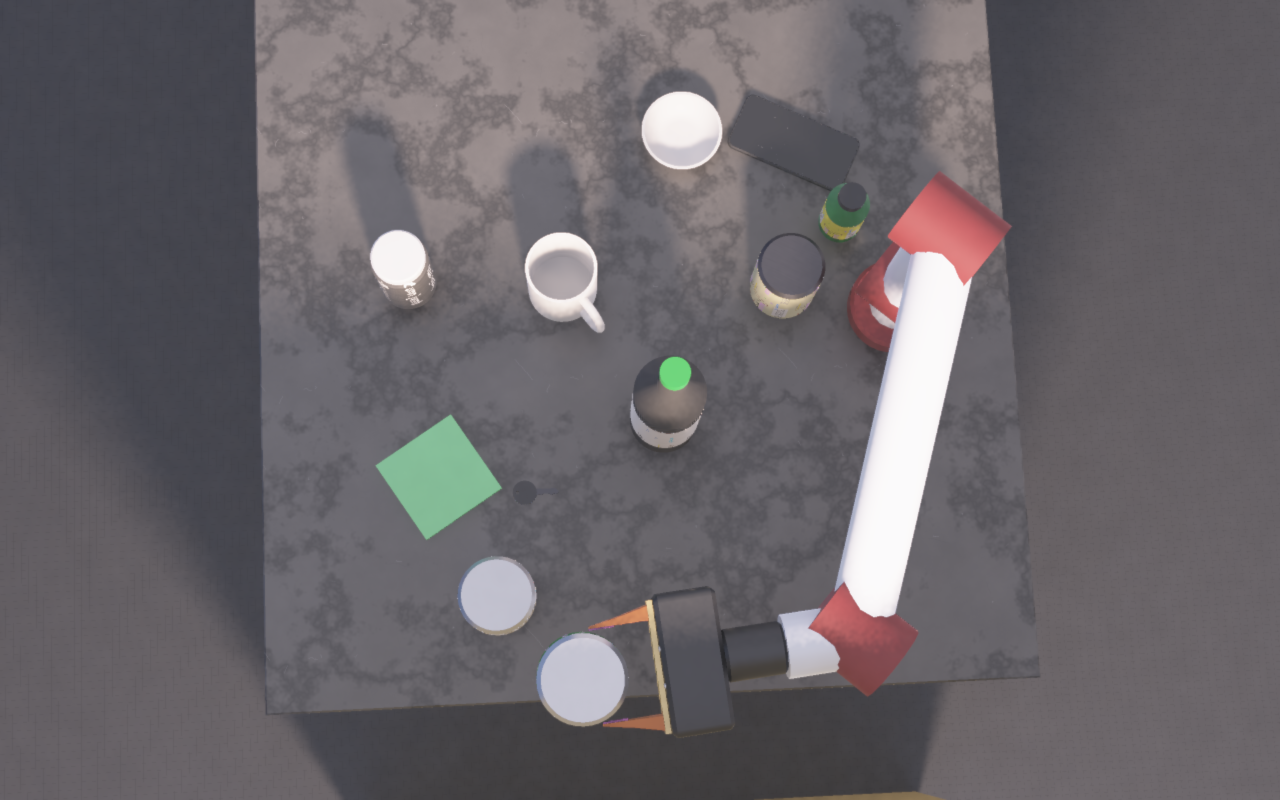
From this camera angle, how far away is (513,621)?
202.8 cm

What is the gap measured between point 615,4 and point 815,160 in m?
0.298

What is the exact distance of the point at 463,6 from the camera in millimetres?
2176

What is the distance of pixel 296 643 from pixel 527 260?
1.612 feet

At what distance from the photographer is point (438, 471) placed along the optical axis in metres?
2.081

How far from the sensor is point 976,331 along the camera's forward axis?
212.9 centimetres

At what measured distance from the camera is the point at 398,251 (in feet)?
6.537

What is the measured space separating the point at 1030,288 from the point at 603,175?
1182 millimetres

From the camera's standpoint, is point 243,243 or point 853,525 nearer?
point 853,525

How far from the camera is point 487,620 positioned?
79.81 inches

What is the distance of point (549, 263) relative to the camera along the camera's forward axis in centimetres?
212.5

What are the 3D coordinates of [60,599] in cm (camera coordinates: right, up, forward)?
(-92.5, -31.8, 298.0)

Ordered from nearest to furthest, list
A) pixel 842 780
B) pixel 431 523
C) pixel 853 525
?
pixel 853 525, pixel 431 523, pixel 842 780

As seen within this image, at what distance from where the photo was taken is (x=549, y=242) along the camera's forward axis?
2050 millimetres

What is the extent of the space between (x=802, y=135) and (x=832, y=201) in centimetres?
13.1

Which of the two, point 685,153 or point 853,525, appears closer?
point 853,525

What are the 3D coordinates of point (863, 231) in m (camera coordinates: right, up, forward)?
(0.257, 0.193, 2.145)
